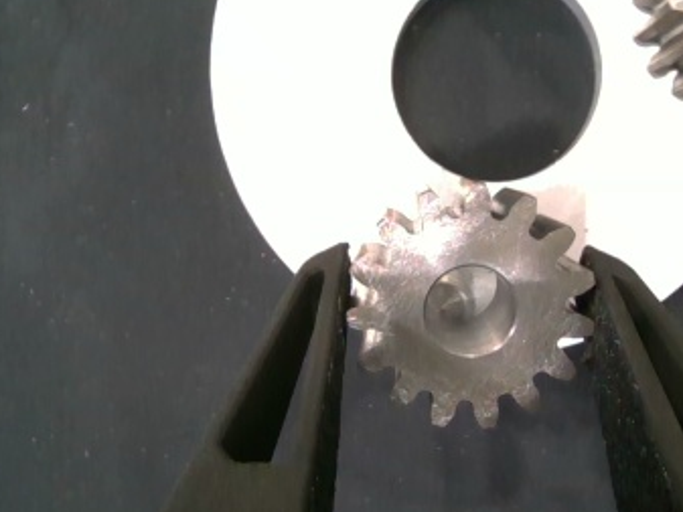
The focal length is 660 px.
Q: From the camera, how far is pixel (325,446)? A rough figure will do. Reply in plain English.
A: Measured from the camera, pixel (325,446) is 85 mm away.
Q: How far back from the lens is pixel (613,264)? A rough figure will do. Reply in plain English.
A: In this image, the depth of pixel (613,264) is roughly 109 mm.
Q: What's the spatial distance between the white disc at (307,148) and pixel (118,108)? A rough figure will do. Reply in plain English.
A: The Euclidean distance from the white disc at (307,148) to pixel (118,108) measures 52 mm.
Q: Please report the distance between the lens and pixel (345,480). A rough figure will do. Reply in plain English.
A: In camera coordinates, pixel (345,480) has a depth of 180 mm.
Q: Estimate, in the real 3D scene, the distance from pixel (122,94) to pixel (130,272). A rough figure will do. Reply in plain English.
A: Pixel (122,94) and pixel (130,272) are 46 mm apart.
